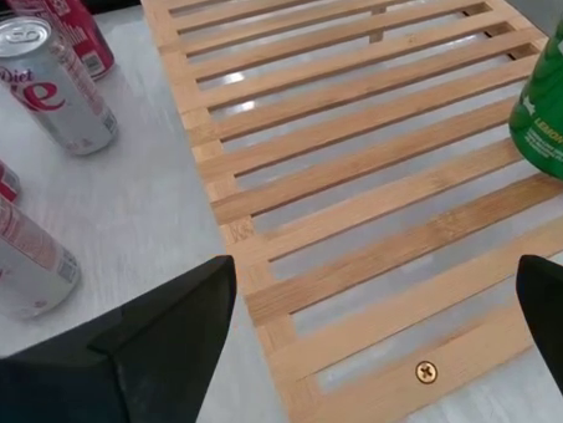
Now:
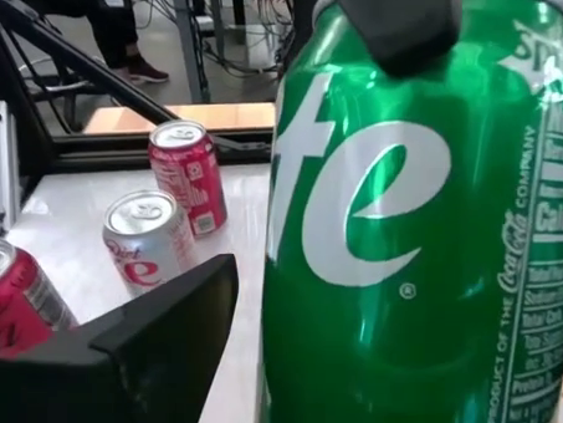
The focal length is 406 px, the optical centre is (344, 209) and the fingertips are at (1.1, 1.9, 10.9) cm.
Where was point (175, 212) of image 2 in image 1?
[52, 33]
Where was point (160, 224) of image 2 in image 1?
[41, 43]
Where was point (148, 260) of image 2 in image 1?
[44, 81]
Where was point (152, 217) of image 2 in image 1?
[30, 39]
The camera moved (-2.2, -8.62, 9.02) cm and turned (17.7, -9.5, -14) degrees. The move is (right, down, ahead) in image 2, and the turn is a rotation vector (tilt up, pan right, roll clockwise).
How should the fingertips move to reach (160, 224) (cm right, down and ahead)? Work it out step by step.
Same point in image 1: (41, 43)
Lens distortion: small
With the camera's turn undone = (41, 43) rotated by (-17.7, 9.5, 14) degrees = (181, 136)
Shift in y = 136 - 224 = -88 px
Pixels from centre = 136 - 209 = -73 px
Depth = (focal length * move down - pixels from centre * move ahead) / shift = (406 * (-8.62) - (-73) * 9.02) / (-88) = (-3499.72 - (-658.46)) / (-88) = -2841.26 / (-88) = 32.3 cm
Right of the camera = (x - centre x) * depth / focal length = (160 - 344) * 32.3 / 406 = -14.6 cm
Down from the camera = (y - centre y) * depth / focal length = (224 - 209) * 32.3 / 406 = 1.2 cm
From the fingertips = (right, down, depth) - fingertips = (-14.6, 1.2, 32.3) - (1.1, 1.9, 10.9) = (-15.7, -0.7, 21.4) cm
Between the fingers? no
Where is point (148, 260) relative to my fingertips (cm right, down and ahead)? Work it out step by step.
Same point in image 1: (44, 81)
Lens distortion: small
With the camera's turn undone = (44, 81) rotated by (-17.7, 9.5, 14) degrees = (171, 165)
Shift in y = 165 - 260 = -95 px
Pixels from centre = 165 - 209 = -44 px
Depth = (focal length * move down - pixels from centre * move ahead) / shift = (406 * (-8.62) - (-44) * 9.02) / (-95) = (-3499.72 - (-396.88)) / (-95) = -3102.84 / (-95) = 32.7 cm
Right of the camera ≈ -15.9 cm
Down from the camera ≈ 4.2 cm
From the fingertips = (right, down, depth) - fingertips = (-15.9, 4.2, 32.7) - (1.1, 1.9, 10.9) = (-17.0, 2.3, 21.8) cm
Between the fingers? no
